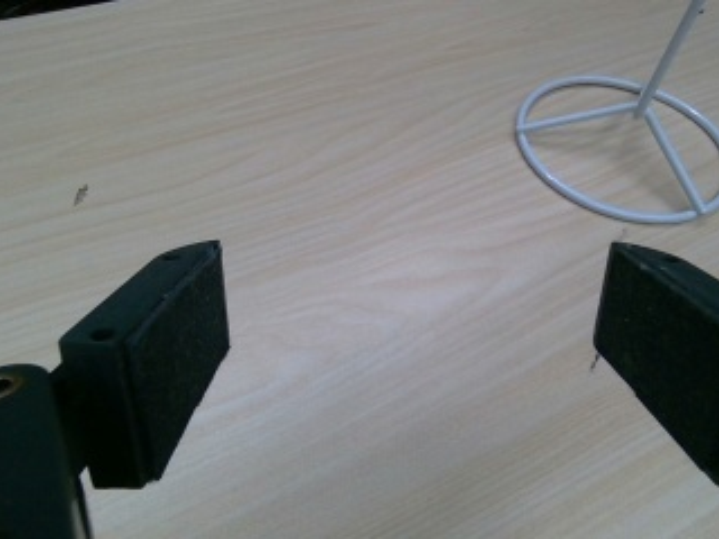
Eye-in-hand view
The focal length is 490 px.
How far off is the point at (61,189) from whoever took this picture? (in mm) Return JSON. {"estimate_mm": 283}
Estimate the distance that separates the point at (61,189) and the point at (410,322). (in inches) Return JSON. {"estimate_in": 8.3}
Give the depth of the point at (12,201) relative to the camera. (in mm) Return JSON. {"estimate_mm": 277}
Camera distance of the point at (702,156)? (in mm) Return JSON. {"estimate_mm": 303}
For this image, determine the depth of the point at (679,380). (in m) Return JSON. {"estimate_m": 0.081}
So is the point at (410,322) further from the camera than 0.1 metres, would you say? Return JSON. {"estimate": true}
